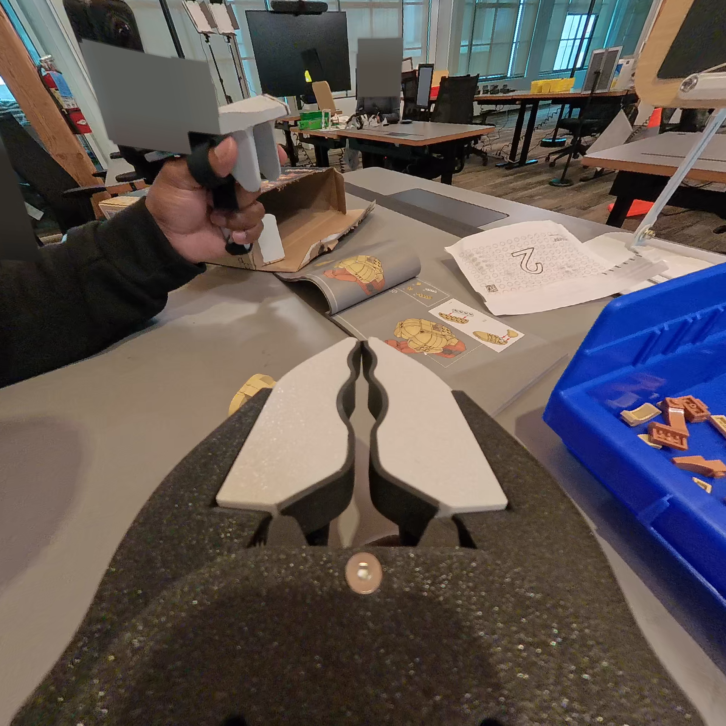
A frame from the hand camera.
| depth reading for the blue plastic bin at pixel (613, 393) | 18.3 centimetres. |
| sensor-to-open instruction booklet at pixel (412, 314) distance | 31.8 centimetres. |
| measured depth of the spot at pixel (580, 237) | 43.4 centimetres. |
| spatial distance the blue plastic bin at pixel (613, 393) to the open instruction booklet at pixel (412, 314) | 18.0 centimetres. |
| the spot at pixel (416, 288) z-depth | 35.4 centimetres. |
